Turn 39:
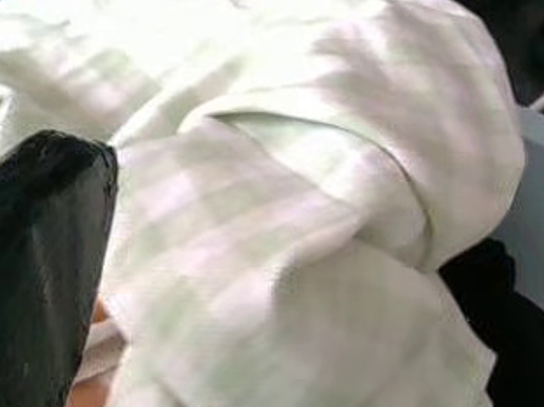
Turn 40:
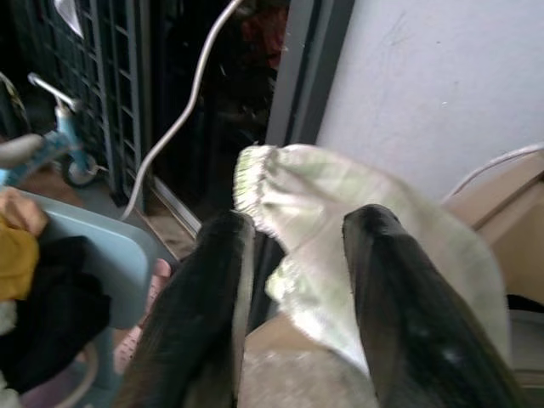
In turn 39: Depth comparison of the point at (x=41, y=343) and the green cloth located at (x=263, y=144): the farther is the green cloth located at (x=263, y=144).
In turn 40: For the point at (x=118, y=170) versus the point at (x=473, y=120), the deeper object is the point at (x=118, y=170).
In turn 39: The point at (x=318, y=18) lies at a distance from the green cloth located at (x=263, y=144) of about 7.6 cm.
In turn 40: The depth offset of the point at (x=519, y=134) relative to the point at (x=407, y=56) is -7.4 cm.
